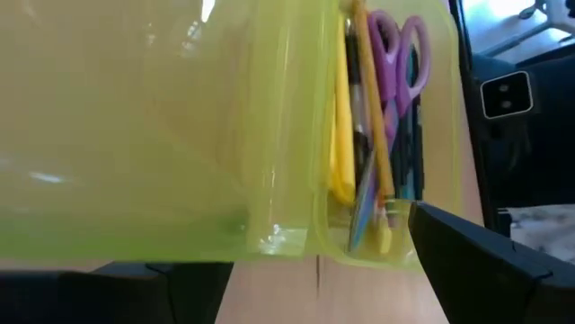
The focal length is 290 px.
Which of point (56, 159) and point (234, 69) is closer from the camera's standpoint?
point (56, 159)

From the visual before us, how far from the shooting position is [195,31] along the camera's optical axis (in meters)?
0.160

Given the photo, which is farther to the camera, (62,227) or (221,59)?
(221,59)

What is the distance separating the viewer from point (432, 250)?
90 millimetres

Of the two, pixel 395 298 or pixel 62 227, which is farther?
pixel 395 298

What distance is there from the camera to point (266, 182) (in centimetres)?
15.4

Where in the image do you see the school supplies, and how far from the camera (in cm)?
[373,153], 16.1 cm

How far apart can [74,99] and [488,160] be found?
1.245 ft

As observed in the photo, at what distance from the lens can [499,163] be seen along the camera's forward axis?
323 millimetres

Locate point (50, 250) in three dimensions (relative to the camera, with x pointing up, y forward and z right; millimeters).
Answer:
(-35, 117, -97)

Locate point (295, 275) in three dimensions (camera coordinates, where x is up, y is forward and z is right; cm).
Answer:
(-6.6, 17.3, 0.3)

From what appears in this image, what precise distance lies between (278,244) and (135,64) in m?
0.116

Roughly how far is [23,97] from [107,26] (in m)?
0.049

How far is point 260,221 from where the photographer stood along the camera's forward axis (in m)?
0.151

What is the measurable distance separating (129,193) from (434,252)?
125 millimetres

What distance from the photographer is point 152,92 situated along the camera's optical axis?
144mm

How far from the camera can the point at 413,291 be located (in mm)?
233

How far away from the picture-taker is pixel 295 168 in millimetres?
157
